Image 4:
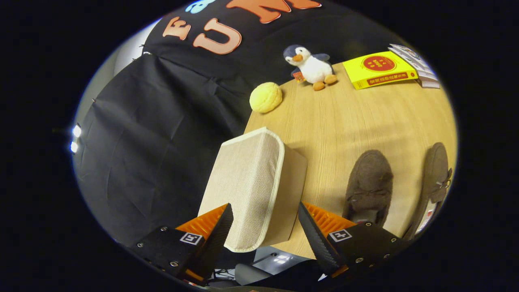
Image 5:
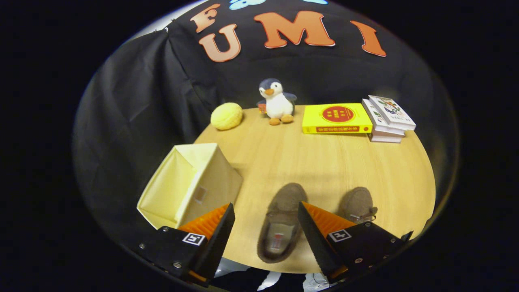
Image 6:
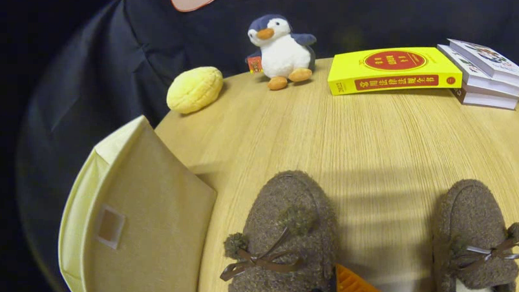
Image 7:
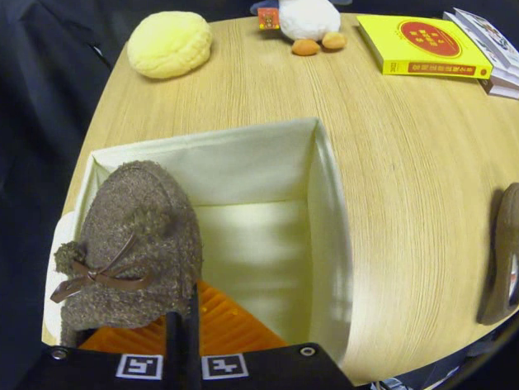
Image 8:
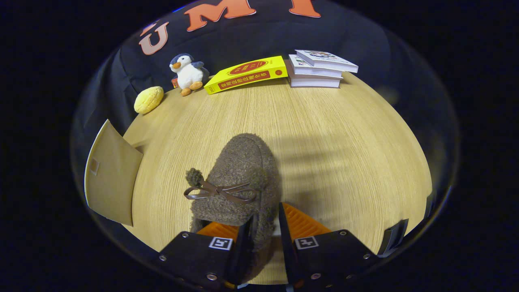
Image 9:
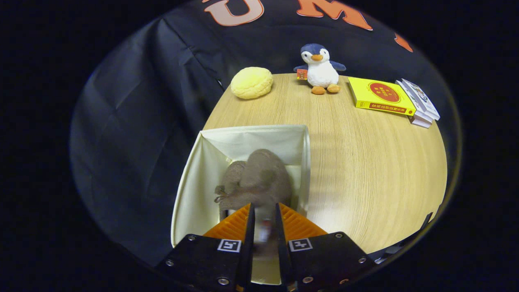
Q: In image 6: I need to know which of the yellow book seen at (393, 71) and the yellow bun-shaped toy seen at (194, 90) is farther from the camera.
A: It's the yellow bun-shaped toy.
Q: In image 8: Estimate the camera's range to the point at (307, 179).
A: Close to 0.188 m.
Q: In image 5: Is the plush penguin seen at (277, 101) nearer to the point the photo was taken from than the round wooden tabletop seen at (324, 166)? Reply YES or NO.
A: NO.
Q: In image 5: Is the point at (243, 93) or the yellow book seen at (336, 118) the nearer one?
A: The yellow book seen at (336, 118) sits closer.
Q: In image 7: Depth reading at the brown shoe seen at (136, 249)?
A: Roughly 0.119 m.
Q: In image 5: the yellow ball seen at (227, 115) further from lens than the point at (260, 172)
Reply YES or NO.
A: YES.
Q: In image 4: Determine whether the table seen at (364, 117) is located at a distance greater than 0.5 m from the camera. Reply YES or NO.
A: NO.
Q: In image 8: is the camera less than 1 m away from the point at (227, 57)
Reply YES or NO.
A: YES.
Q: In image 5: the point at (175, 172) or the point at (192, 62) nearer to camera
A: The point at (175, 172), it seems.
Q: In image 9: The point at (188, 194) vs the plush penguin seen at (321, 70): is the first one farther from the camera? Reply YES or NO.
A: NO.
